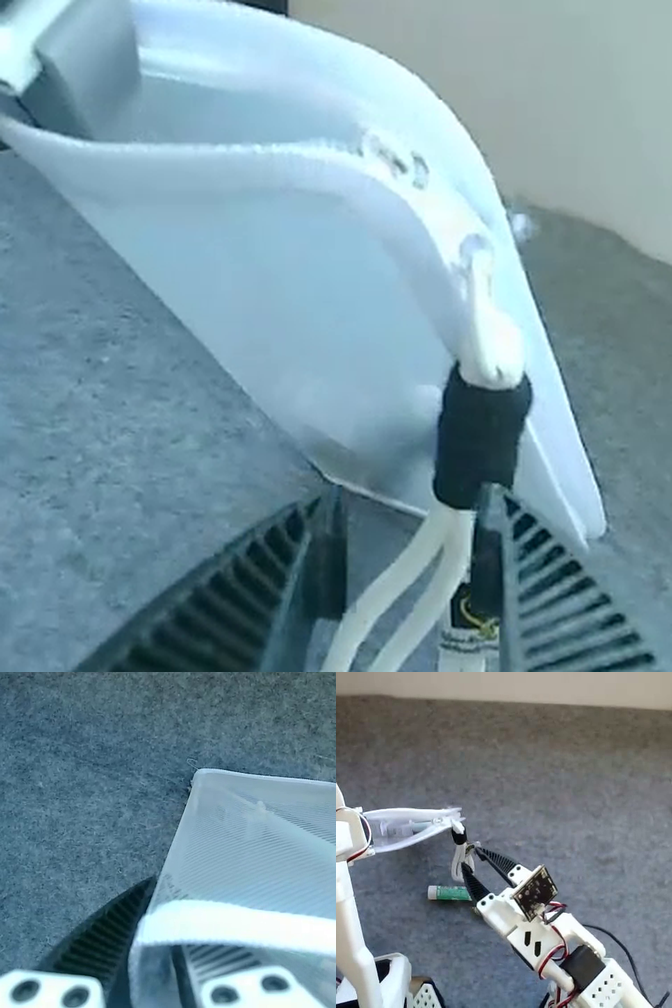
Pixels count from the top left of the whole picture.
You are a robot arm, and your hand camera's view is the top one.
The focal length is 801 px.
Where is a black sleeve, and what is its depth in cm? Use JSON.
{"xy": [479, 437], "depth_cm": 14.5}
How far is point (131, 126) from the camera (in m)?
0.165
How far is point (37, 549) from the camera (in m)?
0.292
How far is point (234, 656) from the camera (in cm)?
9.1
